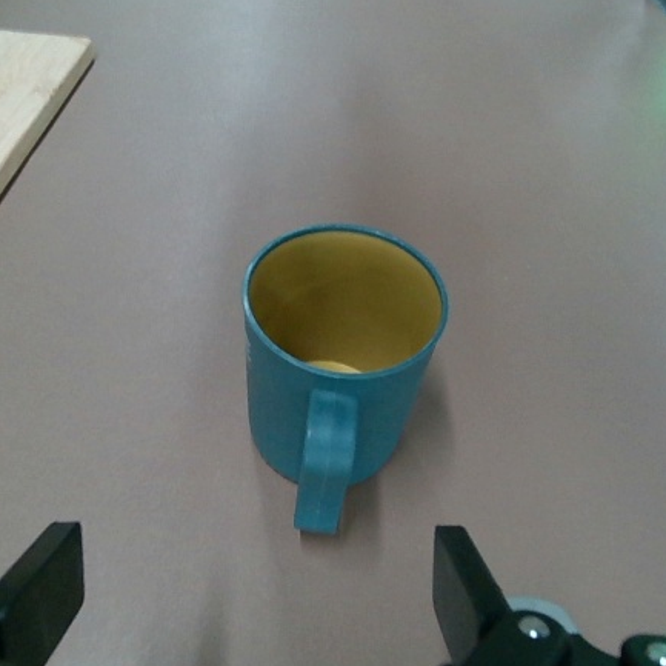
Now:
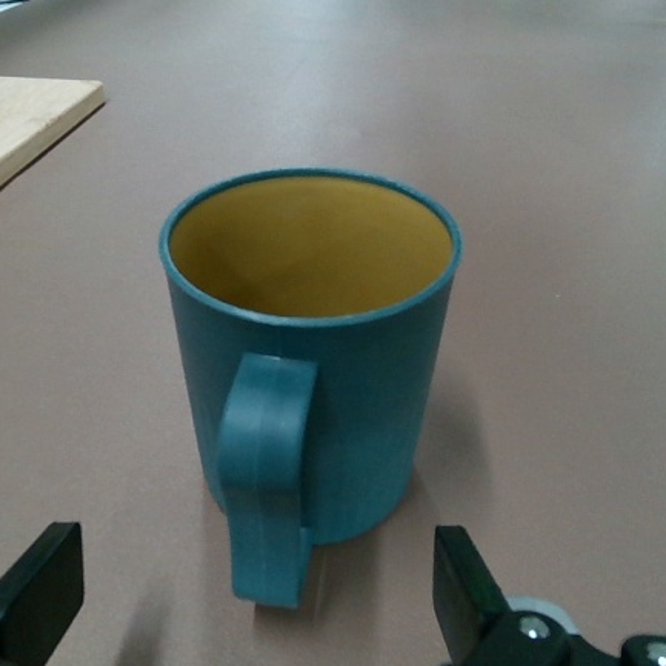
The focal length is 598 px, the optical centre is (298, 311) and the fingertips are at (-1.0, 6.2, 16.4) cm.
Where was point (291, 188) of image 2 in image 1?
[322, 239]
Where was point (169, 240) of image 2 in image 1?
[247, 294]
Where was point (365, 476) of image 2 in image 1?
[377, 449]
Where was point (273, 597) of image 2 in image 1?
[321, 528]
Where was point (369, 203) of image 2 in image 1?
[378, 251]
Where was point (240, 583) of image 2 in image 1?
[300, 522]
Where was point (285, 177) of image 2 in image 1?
[318, 232]
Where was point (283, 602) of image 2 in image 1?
[328, 530]
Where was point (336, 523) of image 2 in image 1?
[355, 475]
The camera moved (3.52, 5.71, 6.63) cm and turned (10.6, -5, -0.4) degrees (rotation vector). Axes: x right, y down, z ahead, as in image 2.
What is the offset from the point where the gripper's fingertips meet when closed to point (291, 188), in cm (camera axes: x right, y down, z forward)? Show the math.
Same point in image 1: (322, 239)
Lens distortion: small
With the camera's turn undone = (322, 239) rotated by (-10.6, 5, 0.4) degrees = (375, 350)
Disparity in y = 350 - 188 = 162 px
Pixels from centre = 350 - 311 = 39 px
Depth = (focal length * move down - pixels from centre * move ahead) / disparity = (598 * 5.71 - 39 * 6.63) / 162 = (3414.58 - 258.57) / 162 = 3156.01 / 162 = 19.5 cm
Right of the camera = (x - centre x) * depth / focal length = (291 - 298) * 19.5 / 598 = -0.2 cm
Down from the camera = (y - centre y) * depth / focal length = (188 - 311) * 19.5 / 598 = -4.0 cm
From the fingertips = (right, down, depth) - fingertips = (-0.2, -4.0, 19.5) - (-1.0, 6.2, 16.4) = (0.8, -10.2, 3.1) cm
Is that point where the fingertips would close? no
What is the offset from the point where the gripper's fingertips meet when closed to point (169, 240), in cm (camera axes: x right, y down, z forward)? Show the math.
Same point in image 1: (247, 294)
Lens distortion: small
With the camera's turn undone = (247, 294) rotated by (-10.6, 5, 0.4) degrees = (299, 405)
Disparity in y = 405 - 240 = 165 px
Pixels from centre = 405 - 311 = 94 px
Depth = (focal length * move down - pixels from centre * move ahead) / disparity = (598 * 5.71 - 94 * 6.63) / 165 = (3414.58 - 623.22) / 165 = 2791.36 / 165 = 16.9 cm
Right of the camera = (x - centre x) * depth / focal length = (169 - 298) * 16.9 / 598 = -3.6 cm
Down from the camera = (y - centre y) * depth / focal length = (240 - 311) * 16.9 / 598 = -2.0 cm
From the fingertips = (right, down, depth) - fingertips = (-3.6, -2.0, 16.9) - (-1.0, 6.2, 16.4) = (-2.6, -8.2, 0.5) cm
Is that point where the fingertips would close? no
